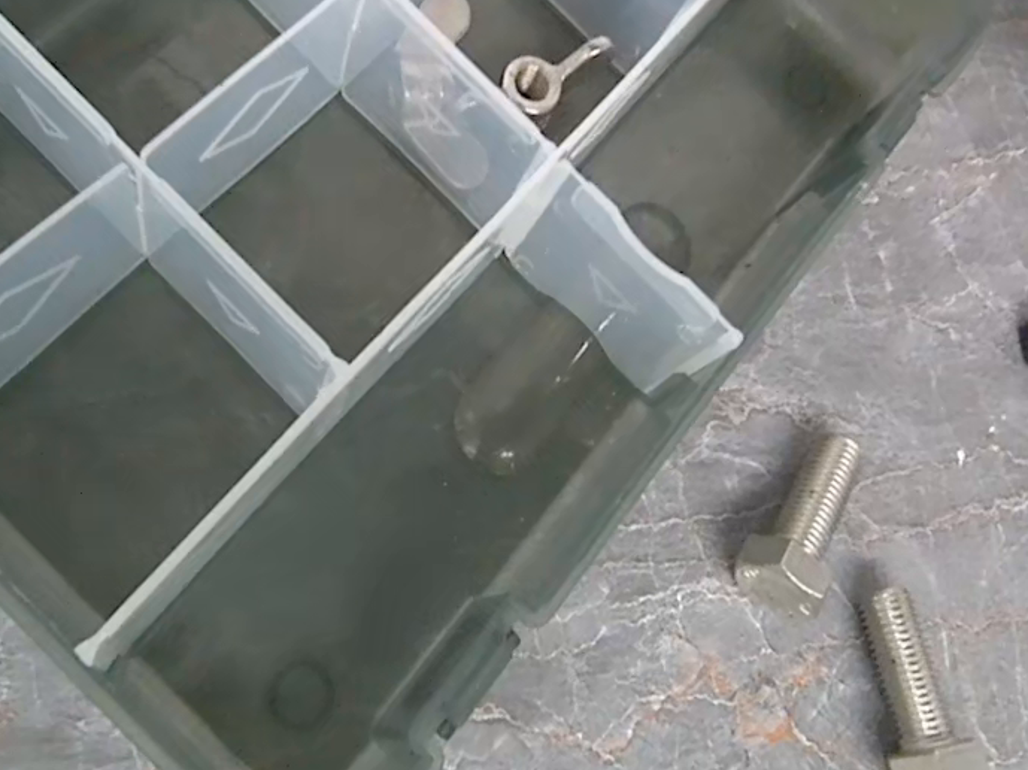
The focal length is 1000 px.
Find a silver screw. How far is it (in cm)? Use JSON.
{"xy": [784, 575], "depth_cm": 26.4}
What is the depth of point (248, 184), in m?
0.278
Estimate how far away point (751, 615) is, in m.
0.283
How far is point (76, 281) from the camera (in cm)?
23.7
